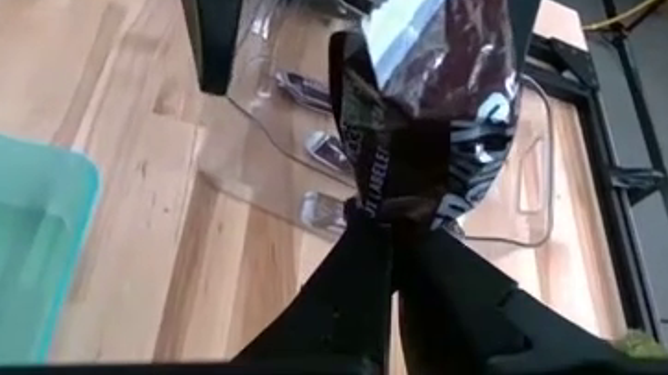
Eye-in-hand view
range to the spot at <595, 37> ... 251.4cm
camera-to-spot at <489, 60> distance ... 8.2cm
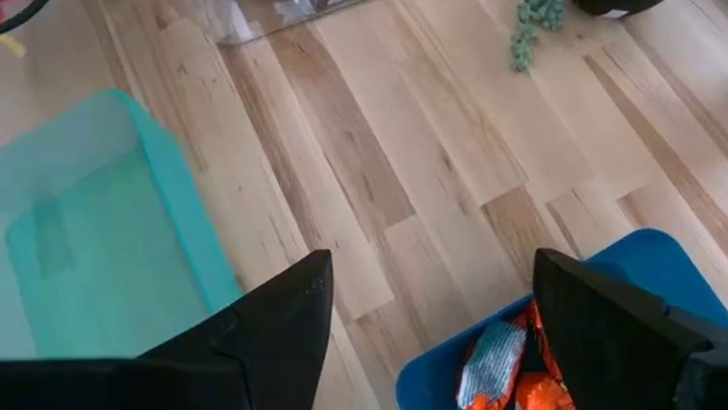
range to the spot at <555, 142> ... 33.0cm
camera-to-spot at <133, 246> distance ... 37.9cm
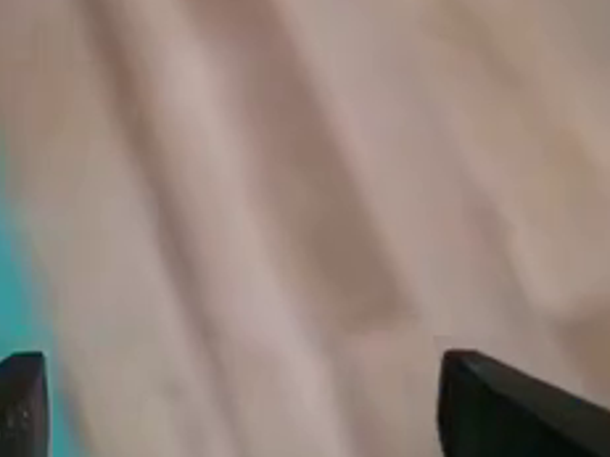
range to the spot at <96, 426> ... 34.7cm
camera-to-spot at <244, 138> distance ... 37.5cm
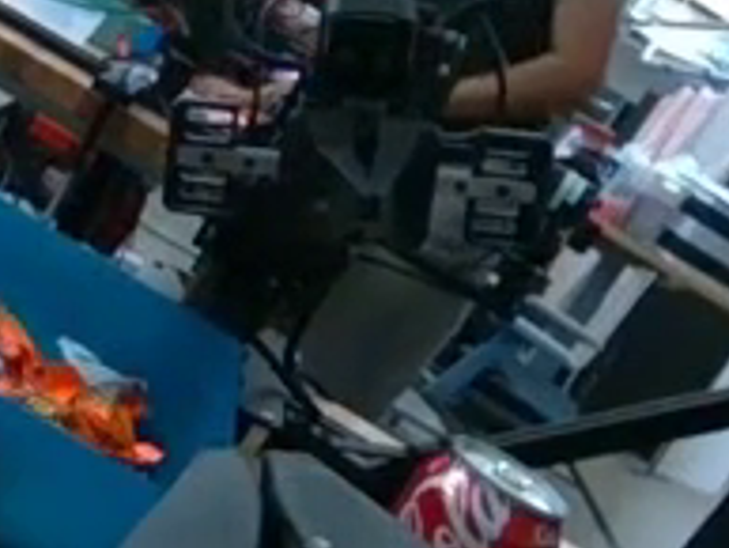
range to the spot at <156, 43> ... 215.8cm
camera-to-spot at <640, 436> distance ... 78.0cm
